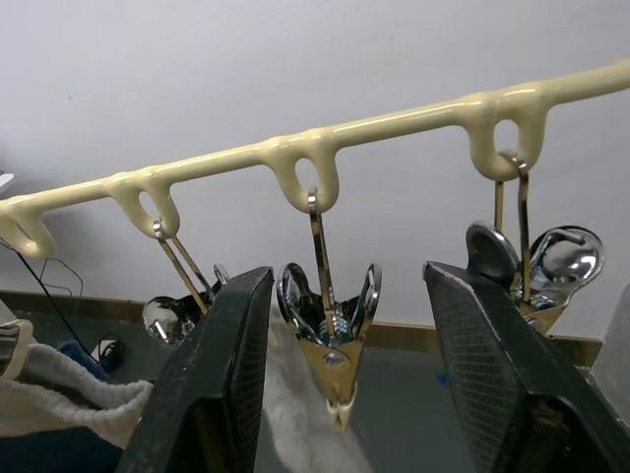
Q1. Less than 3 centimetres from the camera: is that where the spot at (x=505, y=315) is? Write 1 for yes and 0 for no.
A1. 0

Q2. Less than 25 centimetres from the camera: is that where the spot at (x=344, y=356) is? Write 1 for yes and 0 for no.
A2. 1

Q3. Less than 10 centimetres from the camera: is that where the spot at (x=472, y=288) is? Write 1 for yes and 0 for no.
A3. 1

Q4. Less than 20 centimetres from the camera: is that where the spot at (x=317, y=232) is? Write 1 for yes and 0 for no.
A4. 1

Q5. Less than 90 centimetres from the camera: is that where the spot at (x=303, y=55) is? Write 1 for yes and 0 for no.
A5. 1

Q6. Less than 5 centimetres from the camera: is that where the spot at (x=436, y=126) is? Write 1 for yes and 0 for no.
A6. 0

